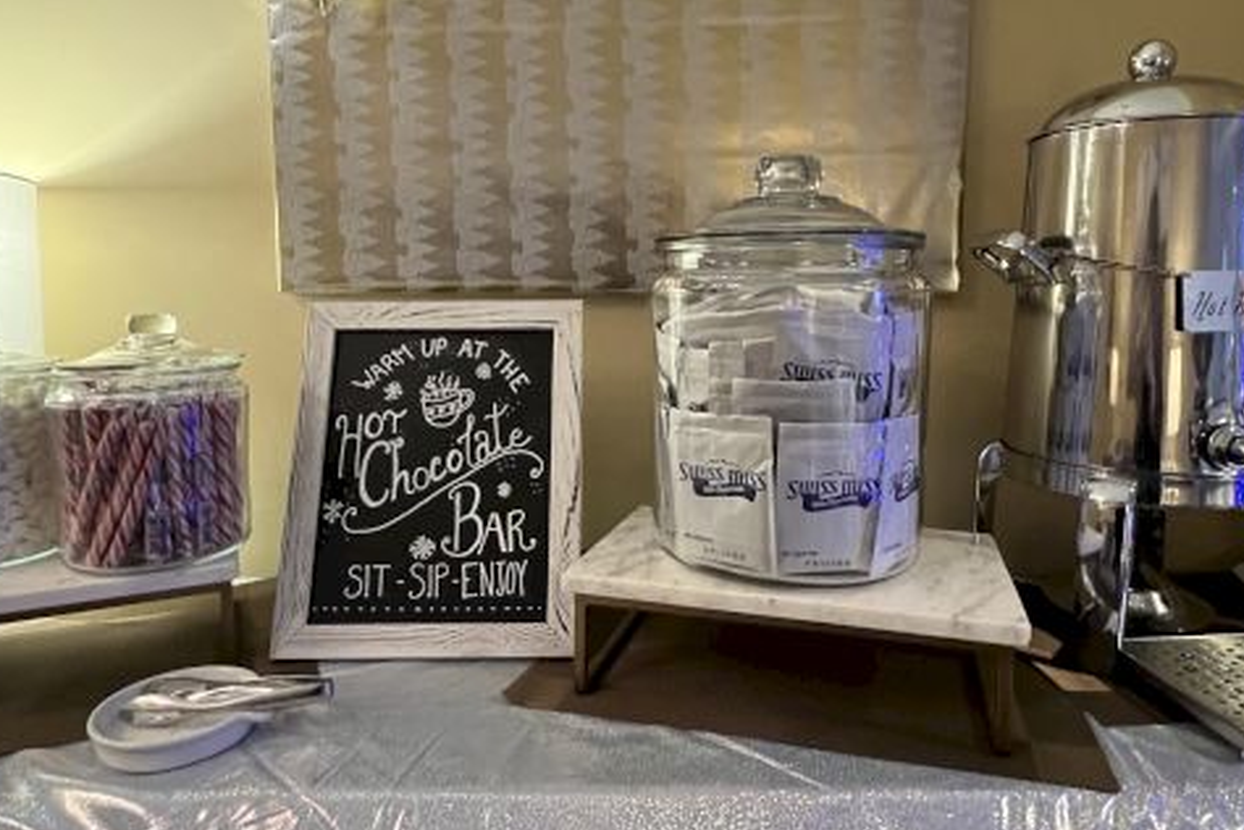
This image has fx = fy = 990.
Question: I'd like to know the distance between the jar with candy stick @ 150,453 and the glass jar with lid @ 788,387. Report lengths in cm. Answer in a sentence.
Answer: It's about 54.2 centimeters.

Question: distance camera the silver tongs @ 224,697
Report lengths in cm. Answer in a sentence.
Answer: The depth is 78.3 centimeters.

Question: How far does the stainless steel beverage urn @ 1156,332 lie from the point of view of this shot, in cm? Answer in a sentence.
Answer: That's 85.3 centimeters.

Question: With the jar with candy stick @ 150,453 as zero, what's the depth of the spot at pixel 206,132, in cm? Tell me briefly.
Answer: 33.1 centimeters behind.

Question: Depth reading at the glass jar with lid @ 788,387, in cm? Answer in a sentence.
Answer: The camera is 77.1 centimeters from the glass jar with lid @ 788,387.

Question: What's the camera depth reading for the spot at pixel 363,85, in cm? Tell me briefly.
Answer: 113.4 centimeters or so.

